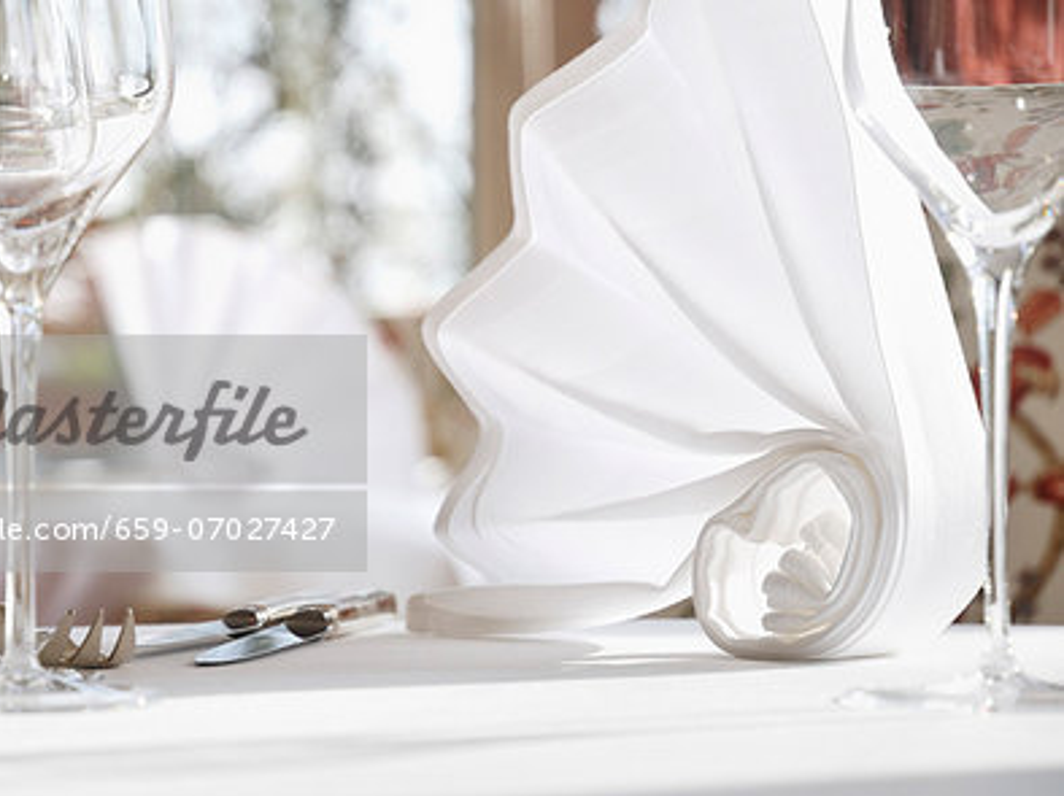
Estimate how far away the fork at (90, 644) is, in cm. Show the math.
Edges: (40, 645), (136, 641)
Actual size across the view ~ 2.6 cm
Apparent size = sqrt((136 - 40)**2 + (645 - 641)**2) = 96 px
Focal length ~ 3350 px
Depth = focal length * actual size / apparent size = 3350 * 2.6 / 96 = 90.7 cm
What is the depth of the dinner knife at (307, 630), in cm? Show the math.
Edges: (201, 652), (396, 612)
Actual size across the view ~ 6.0 cm
Apparent size = sqrt((396 - 201)**2 + (652 - 612)**2) = 199 px
Depth = focal length * actual size / apparent size = 3350 * 6.0 / 199 = 101.0 cm
